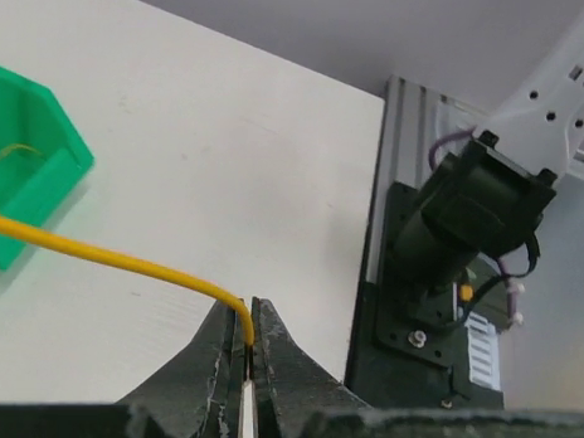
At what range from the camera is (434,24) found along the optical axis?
675 millimetres

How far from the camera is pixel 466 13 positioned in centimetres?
66.1

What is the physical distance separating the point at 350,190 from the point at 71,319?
297 mm

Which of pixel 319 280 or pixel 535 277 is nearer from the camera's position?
pixel 319 280

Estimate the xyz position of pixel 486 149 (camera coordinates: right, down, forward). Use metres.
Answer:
(0.136, -0.049, 0.397)

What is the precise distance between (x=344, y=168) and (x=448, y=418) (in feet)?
1.781

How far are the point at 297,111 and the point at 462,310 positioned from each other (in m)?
0.271

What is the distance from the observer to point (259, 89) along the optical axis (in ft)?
1.996

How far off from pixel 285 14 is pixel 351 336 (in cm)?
43.0

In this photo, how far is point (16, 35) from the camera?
533 mm

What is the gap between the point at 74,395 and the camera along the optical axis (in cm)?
33.5

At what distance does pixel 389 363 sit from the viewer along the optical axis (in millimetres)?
434

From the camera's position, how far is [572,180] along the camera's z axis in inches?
27.46

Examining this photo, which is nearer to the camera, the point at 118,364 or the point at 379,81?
the point at 118,364

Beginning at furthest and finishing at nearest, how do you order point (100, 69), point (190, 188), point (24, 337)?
1. point (100, 69)
2. point (190, 188)
3. point (24, 337)

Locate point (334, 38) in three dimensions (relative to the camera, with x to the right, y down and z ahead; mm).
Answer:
(52, -227, 704)

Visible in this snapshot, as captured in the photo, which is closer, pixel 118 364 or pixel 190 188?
pixel 118 364

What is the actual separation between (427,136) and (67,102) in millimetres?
400

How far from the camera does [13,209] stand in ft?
1.156

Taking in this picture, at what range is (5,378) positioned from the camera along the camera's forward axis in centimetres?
32.7

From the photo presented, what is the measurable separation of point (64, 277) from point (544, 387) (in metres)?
0.402

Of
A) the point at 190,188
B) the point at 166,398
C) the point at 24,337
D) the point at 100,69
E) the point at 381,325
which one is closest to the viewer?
the point at 166,398

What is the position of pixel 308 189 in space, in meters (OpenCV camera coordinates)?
(0.015, -0.028, 0.532)
